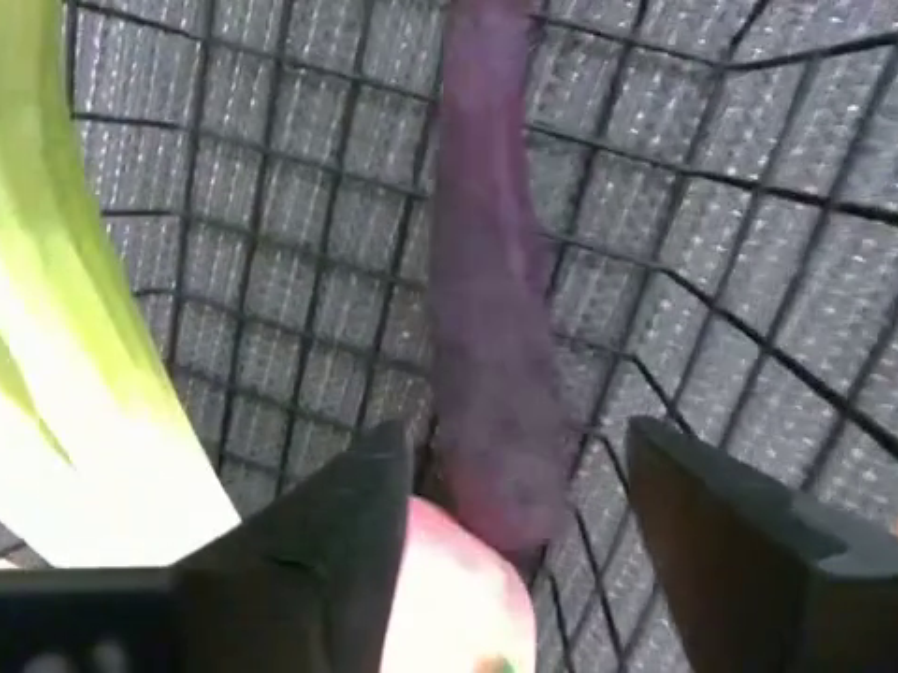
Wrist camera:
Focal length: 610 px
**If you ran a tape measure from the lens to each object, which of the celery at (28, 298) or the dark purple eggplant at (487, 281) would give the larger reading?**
the dark purple eggplant

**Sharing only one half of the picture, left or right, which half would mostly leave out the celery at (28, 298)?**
right

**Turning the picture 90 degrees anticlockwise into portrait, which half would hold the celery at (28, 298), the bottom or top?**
bottom

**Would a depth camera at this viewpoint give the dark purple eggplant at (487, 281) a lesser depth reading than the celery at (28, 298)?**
no

